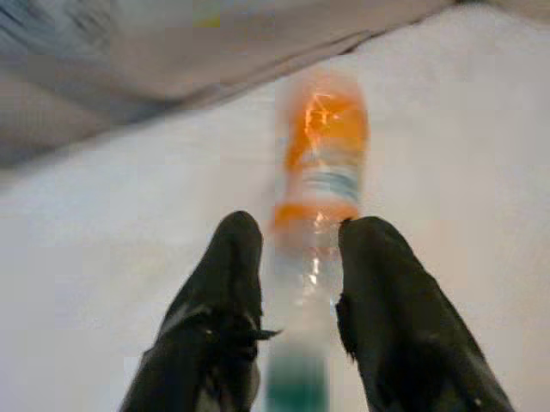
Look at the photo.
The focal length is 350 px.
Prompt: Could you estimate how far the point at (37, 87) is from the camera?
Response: about 28.7 cm

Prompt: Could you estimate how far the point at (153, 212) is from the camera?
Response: about 25.1 cm

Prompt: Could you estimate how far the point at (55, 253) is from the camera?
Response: about 22.2 cm

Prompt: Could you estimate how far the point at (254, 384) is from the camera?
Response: about 8.1 cm

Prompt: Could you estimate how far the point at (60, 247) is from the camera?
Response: about 22.5 cm

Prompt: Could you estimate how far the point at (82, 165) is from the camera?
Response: about 28.4 cm

